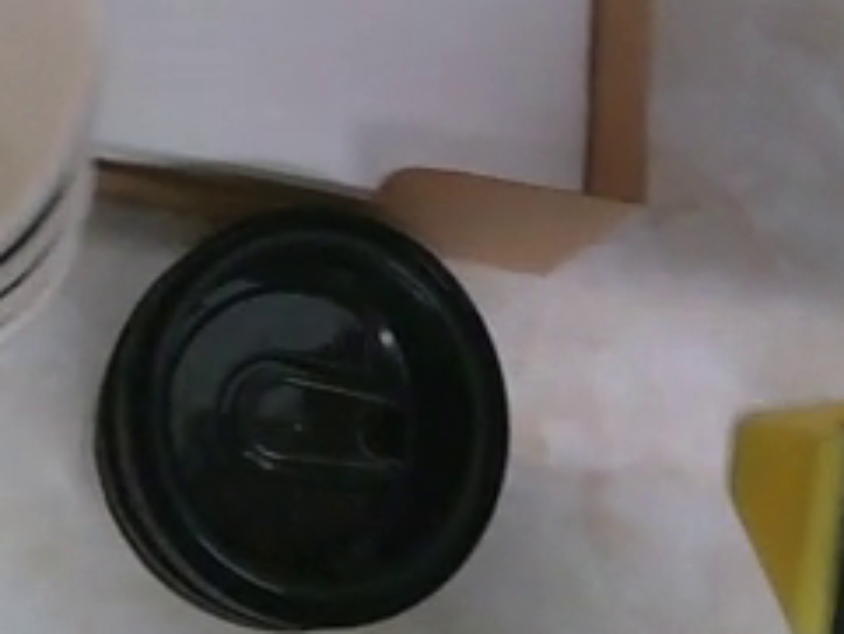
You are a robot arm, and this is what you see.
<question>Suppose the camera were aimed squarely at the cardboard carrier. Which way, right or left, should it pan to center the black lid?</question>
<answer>Left.</answer>
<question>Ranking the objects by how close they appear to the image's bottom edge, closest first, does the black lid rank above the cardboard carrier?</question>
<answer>Yes.</answer>
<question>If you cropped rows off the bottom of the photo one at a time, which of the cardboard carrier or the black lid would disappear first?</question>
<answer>The black lid.</answer>
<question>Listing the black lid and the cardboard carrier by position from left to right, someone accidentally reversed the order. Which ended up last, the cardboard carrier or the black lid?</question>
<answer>The black lid.</answer>
